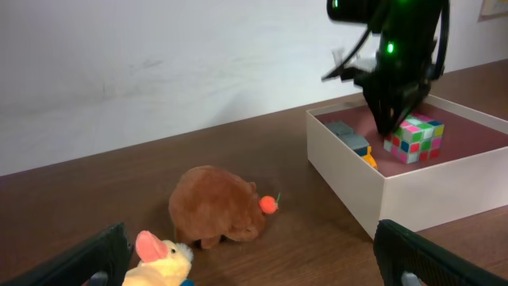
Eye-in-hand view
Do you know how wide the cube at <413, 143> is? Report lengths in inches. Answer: 3
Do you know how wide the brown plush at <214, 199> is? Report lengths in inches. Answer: 4
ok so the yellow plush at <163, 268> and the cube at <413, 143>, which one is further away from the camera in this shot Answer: cube
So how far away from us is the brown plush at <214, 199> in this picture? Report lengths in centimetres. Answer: 28
